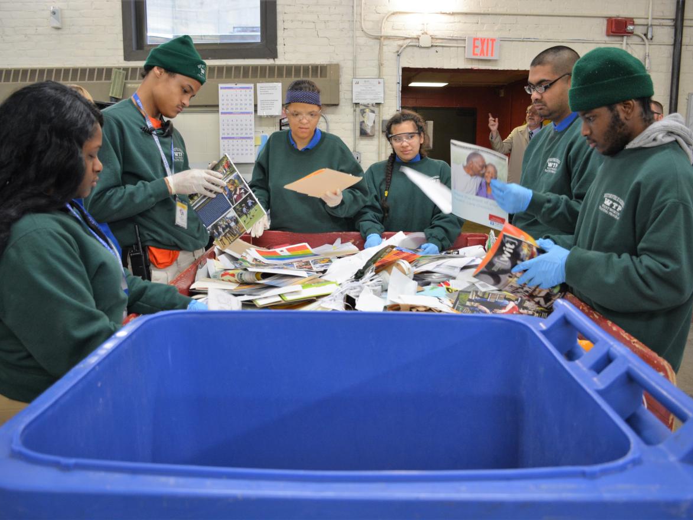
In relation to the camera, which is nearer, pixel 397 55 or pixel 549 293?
pixel 549 293

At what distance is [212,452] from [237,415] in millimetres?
71

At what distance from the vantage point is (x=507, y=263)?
1.61 metres

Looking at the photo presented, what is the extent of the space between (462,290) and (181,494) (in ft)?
5.14

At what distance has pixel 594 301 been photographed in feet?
4.98

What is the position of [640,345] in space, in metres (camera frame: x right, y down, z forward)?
(0.59, 0.17, 1.13)

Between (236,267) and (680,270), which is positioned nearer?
(680,270)

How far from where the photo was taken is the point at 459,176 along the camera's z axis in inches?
78.9

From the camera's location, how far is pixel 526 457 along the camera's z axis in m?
0.88

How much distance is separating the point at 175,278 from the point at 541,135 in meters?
1.66

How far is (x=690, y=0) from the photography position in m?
5.36

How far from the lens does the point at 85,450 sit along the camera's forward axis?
2.32 feet

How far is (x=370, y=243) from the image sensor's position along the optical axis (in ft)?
8.97

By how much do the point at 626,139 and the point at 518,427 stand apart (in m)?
1.02

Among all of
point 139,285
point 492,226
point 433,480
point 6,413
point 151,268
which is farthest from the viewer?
point 151,268

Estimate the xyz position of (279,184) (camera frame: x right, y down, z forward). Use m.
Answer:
(-0.37, -0.42, 3.14)

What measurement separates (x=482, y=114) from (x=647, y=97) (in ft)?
34.0

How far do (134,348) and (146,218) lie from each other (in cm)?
155

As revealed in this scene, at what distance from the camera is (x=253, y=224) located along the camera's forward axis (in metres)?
2.30

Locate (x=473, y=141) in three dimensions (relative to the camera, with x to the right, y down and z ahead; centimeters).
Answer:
(269, -251, 1191)

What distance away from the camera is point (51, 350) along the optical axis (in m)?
1.13

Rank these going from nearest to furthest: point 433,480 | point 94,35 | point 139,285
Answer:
1. point 433,480
2. point 139,285
3. point 94,35

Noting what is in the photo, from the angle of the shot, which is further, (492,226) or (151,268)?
(151,268)
